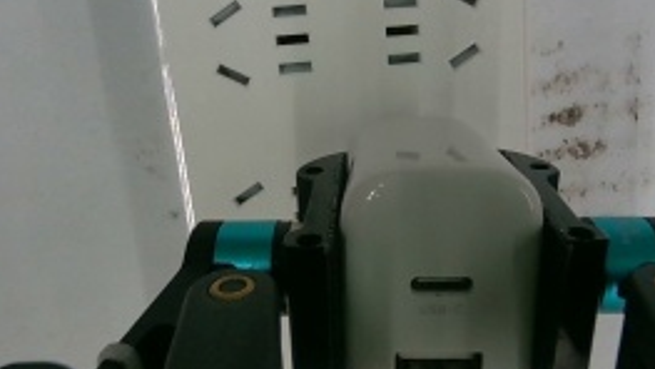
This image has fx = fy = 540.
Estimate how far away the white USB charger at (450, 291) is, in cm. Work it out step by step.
Actual size: about 2.8 cm
Opposite edges: (347, 291), (531, 291)
Apparent size = 531 - 347 = 184 px
Distance = focal length * actual size / apparent size = 540 * 2.8 / 184 = 8.2 cm
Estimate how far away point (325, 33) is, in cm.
12.3
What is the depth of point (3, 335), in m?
0.163
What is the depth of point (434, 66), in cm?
12.6
